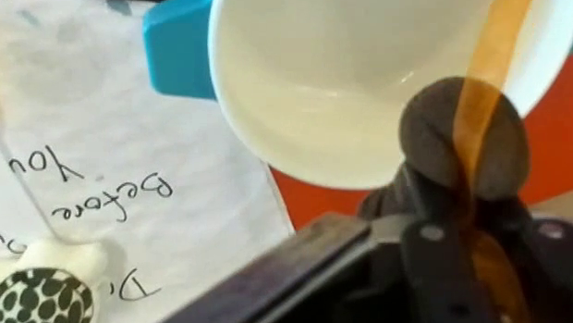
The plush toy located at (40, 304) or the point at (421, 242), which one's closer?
the point at (421, 242)
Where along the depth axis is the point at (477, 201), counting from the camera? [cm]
14.4 centimetres
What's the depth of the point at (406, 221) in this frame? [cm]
13.9 centimetres
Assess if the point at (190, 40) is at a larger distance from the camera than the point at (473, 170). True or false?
true
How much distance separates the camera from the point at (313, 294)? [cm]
10.8 centimetres
